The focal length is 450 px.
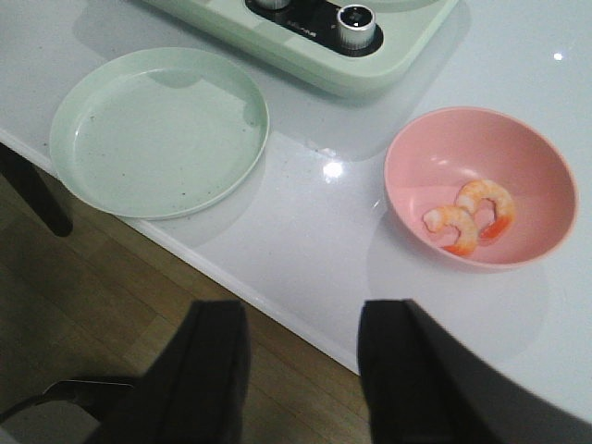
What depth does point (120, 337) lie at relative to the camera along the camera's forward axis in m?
1.11

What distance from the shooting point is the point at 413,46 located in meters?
0.39

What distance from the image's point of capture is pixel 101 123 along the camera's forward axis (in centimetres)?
41.5

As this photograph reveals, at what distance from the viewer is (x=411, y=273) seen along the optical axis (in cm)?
35.5

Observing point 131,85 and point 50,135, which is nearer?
point 50,135

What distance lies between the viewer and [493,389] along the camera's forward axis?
0.08 meters

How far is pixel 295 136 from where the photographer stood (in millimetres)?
415

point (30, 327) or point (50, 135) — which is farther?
point (30, 327)

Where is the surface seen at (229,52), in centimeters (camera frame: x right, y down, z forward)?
(-6.4, -16.2, 46.5)

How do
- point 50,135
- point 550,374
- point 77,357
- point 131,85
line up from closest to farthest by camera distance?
1. point 550,374
2. point 50,135
3. point 131,85
4. point 77,357

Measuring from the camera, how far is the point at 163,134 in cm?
40.9

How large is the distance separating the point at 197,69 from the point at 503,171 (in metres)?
0.29

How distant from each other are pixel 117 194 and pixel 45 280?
96.7 cm

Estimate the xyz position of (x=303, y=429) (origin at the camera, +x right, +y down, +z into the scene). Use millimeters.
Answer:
(23, 478, 1004)

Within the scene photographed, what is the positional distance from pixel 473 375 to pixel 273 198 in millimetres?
308

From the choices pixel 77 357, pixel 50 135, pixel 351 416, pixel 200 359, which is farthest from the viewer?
pixel 77 357

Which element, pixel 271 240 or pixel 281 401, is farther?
pixel 281 401

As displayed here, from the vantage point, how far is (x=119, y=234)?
4.092 feet

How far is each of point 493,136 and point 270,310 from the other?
22.0 centimetres

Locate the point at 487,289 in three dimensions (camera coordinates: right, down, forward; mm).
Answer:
(147, 60, 348)

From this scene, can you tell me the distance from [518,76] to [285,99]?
0.762 feet

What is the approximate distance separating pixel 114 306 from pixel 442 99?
99.0 cm

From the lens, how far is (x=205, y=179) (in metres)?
0.38
